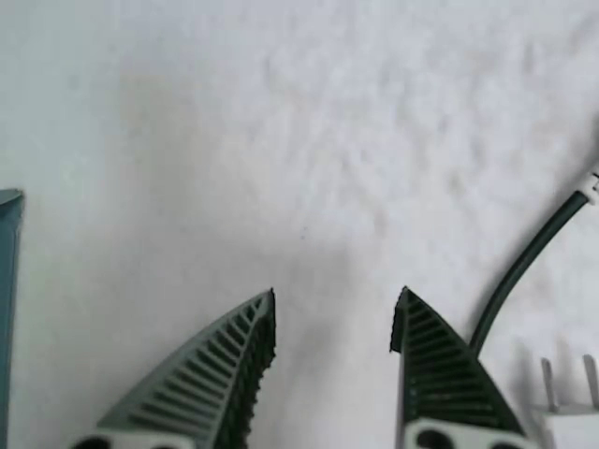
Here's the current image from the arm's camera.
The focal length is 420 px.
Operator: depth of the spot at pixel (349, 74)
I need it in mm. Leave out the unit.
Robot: 161
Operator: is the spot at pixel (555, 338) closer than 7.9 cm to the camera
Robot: no
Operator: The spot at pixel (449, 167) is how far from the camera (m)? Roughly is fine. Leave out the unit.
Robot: 0.15
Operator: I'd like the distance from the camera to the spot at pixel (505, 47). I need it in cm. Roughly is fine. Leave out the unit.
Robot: 15
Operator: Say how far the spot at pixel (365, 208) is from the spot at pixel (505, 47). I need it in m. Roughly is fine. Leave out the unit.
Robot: 0.08
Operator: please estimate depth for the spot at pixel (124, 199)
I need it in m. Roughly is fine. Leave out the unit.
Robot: 0.17
